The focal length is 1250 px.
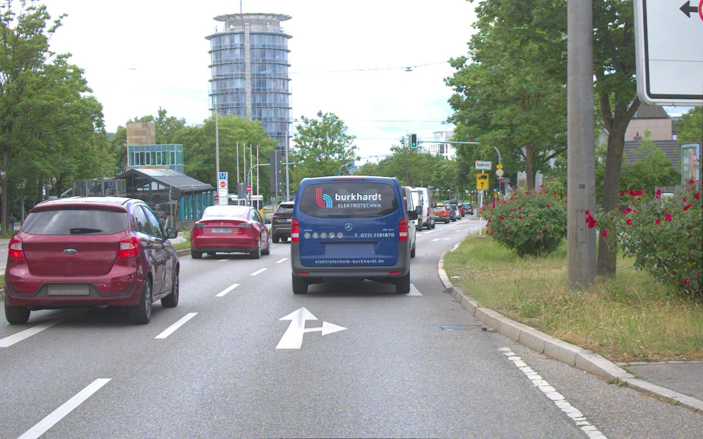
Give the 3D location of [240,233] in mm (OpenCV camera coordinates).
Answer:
(-2821, 479, 32648)

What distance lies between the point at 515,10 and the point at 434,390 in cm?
891

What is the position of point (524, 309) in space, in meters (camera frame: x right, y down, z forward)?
(2.15, 1.15, 15.33)

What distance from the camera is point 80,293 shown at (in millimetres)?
13977

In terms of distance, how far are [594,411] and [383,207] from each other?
10.2 meters

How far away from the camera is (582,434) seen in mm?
8117

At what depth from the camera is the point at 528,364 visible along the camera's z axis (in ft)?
36.9

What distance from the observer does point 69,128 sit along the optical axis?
260ft

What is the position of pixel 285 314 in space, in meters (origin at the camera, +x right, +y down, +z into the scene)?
(-0.84, 1.29, 16.44)

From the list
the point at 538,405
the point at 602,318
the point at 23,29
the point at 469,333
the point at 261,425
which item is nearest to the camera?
the point at 261,425

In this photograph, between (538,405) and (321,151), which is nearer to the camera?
(538,405)

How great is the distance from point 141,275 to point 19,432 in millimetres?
6139

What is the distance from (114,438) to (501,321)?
23.1 ft

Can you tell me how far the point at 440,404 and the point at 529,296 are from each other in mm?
7274

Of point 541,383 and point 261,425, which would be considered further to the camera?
point 541,383

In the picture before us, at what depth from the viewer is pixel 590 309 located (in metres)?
13.4

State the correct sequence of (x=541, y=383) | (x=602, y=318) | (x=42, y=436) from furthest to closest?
(x=602, y=318) → (x=541, y=383) → (x=42, y=436)

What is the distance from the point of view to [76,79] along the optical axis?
73.3 metres

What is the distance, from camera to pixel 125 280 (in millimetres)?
13987

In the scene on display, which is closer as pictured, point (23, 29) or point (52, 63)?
point (23, 29)

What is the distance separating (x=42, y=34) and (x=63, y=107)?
553 centimetres

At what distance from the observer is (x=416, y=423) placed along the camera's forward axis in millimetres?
8477

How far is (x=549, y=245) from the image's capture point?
92.2ft
